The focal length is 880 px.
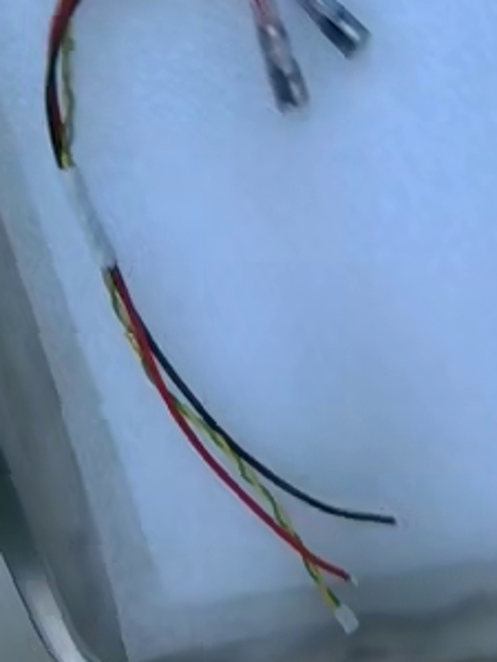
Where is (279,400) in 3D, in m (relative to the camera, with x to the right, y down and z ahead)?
(0.008, 0.017, 0.208)

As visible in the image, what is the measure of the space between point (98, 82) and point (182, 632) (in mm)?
136

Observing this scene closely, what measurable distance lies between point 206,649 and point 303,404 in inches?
2.73

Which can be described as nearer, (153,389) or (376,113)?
(376,113)

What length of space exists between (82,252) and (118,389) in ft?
0.114

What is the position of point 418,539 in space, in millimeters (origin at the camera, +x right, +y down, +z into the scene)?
(41, 51, 207)

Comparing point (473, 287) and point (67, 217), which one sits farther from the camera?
point (67, 217)

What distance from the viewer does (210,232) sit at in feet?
0.668

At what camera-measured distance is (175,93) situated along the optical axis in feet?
0.648

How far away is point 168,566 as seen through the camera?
0.225 m

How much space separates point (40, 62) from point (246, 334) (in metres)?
0.077

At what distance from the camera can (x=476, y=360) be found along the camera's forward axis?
194 mm

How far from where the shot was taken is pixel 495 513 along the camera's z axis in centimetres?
20.1

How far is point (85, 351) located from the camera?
22.0cm

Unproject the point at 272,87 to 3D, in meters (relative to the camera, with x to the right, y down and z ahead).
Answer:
(0.005, -0.051, 0.189)

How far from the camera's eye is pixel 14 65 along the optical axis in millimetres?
206

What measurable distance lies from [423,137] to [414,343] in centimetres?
4.5

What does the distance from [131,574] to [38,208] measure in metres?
0.095

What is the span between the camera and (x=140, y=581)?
223mm

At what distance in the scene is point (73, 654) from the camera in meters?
0.215

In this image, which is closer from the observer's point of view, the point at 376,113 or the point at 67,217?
the point at 376,113
